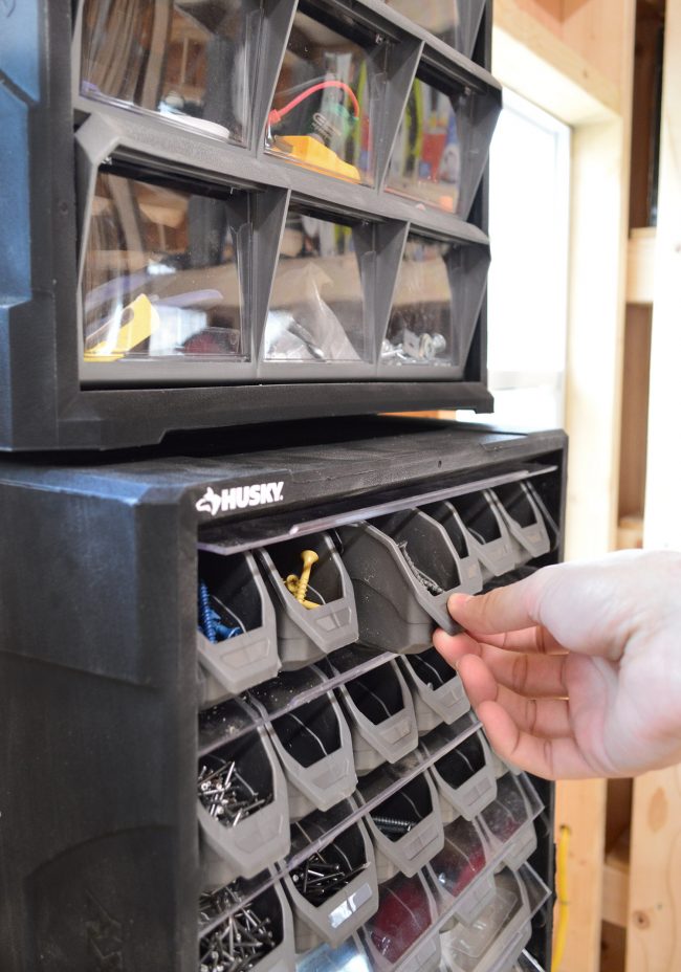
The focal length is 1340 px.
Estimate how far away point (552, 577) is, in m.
0.627
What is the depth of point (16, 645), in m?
0.514
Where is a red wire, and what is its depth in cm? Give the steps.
Position in the image: (313, 90)
Edge pixels: (269, 112), (351, 89)
Size in the image = √((351 - 269)² + (112 - 89)²) = 85 px
Physical size ≈ 3.8 cm
Distance = focal length × physical size / size in the image = 1340 × 3.8 / 85 = 59.9 cm
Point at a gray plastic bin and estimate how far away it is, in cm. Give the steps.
Position in the image: (250, 829)
Edge pixels: (234, 879), (255, 730)
Size in the image = √((255 - 234)² + (879 - 730)²) = 150 px
Physical size ≈ 5.7 cm
Distance = focal length × physical size / size in the image = 1340 × 5.7 / 150 = 50.9 cm
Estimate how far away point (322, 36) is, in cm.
62.1
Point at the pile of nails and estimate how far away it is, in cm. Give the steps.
Position in the image: (322, 878)
Edge pixels: (293, 883), (364, 868)
Size in the image = √((364 - 293)² + (883 - 868)²) = 73 px
Physical size ≈ 3.2 cm
Distance = focal length × physical size / size in the image = 1340 × 3.2 / 73 = 58.7 cm
